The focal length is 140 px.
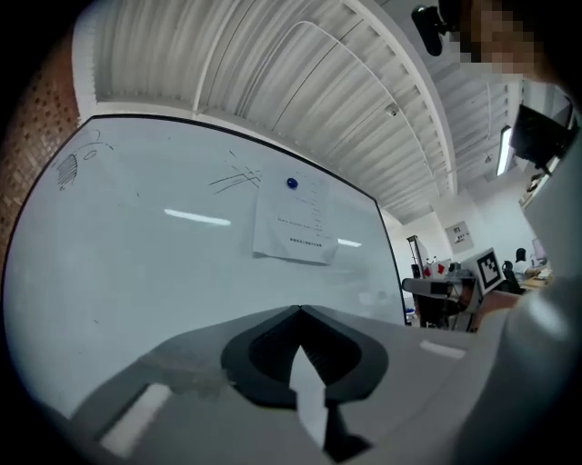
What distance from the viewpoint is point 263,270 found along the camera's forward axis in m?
0.213

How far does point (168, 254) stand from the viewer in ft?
0.490

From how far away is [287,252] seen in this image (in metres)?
0.249

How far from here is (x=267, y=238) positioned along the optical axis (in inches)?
9.37

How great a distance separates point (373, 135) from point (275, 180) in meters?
1.532

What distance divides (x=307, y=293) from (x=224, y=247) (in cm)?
16.4

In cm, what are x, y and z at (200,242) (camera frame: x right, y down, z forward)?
(-13.5, 1.3, 17.8)

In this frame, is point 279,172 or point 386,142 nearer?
point 279,172

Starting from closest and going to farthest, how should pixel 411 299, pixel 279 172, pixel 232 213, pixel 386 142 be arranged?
pixel 232 213 → pixel 279 172 → pixel 386 142 → pixel 411 299

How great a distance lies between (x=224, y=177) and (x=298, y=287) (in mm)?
246

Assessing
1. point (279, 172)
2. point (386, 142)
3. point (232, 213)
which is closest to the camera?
point (232, 213)

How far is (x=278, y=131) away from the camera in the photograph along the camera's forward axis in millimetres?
1175

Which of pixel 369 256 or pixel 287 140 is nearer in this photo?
pixel 369 256

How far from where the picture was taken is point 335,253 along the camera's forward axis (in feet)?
1.019

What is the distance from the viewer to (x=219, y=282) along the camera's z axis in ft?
0.569

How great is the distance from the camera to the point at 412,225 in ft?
8.451

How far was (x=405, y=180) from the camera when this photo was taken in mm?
1642

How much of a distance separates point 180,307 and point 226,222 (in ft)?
0.461

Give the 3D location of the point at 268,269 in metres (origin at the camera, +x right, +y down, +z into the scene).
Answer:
(-0.040, 0.058, 0.219)

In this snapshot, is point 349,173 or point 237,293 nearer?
point 237,293

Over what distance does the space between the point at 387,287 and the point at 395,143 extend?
65.80 inches

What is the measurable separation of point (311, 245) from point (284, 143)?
52.37 inches

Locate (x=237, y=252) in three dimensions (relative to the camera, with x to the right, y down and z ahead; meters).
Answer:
(-0.085, 0.030, 0.203)
